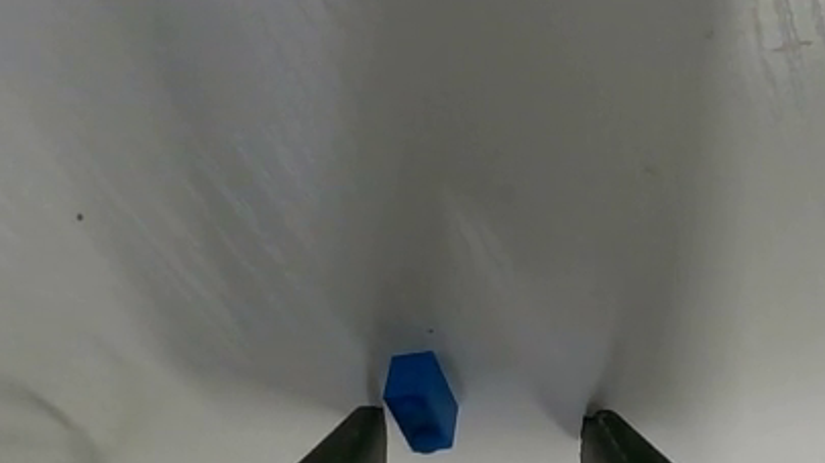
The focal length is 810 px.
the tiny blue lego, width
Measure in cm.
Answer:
It measures about 1.1 centimeters.
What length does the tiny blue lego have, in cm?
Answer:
1.8 centimeters end to end.
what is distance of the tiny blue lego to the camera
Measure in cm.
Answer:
It's 13.6 centimeters away.
